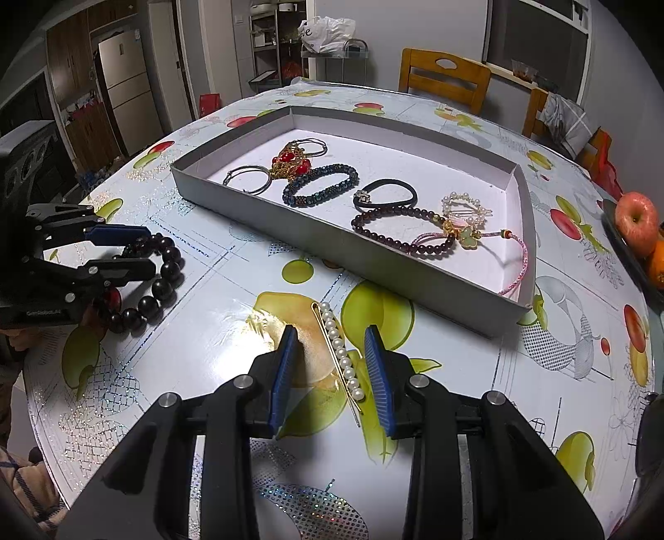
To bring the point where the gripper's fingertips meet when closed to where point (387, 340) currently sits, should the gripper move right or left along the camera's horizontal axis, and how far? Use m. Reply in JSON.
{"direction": "right", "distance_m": 0.030}

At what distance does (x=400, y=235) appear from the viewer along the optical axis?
176 millimetres

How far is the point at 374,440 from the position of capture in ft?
0.320

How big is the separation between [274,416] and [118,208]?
0.310m

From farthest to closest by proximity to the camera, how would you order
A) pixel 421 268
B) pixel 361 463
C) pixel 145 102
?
pixel 145 102, pixel 421 268, pixel 361 463

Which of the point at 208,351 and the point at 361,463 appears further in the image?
the point at 208,351

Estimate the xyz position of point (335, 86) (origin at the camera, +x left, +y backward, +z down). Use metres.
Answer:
(-0.016, -0.518, -0.466)

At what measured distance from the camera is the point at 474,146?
0.212 metres

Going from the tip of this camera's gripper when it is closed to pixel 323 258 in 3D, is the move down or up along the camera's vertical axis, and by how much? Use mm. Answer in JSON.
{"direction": "up", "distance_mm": 45}

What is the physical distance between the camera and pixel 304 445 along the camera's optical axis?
0.097 m

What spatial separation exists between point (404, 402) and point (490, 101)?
1.355 m

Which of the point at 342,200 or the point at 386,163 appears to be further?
the point at 386,163

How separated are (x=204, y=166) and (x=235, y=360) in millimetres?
206

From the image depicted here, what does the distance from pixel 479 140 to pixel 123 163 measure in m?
3.452

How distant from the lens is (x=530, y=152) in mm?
330

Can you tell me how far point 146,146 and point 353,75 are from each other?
2857 millimetres

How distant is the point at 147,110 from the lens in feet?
6.967

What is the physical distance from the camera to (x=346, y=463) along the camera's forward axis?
0.091m

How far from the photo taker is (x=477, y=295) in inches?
4.26

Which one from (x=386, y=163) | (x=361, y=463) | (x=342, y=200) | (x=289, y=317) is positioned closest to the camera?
(x=361, y=463)

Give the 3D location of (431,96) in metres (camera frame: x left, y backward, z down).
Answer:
(-0.472, -0.905, -0.815)

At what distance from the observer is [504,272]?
152 millimetres

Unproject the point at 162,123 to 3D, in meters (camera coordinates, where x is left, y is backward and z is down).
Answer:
(2.195, -2.409, -1.965)

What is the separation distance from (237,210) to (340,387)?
5.36 inches

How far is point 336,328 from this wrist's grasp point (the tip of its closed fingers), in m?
0.009

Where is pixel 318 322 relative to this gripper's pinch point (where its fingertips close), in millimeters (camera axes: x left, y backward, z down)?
(7, -8, -10)
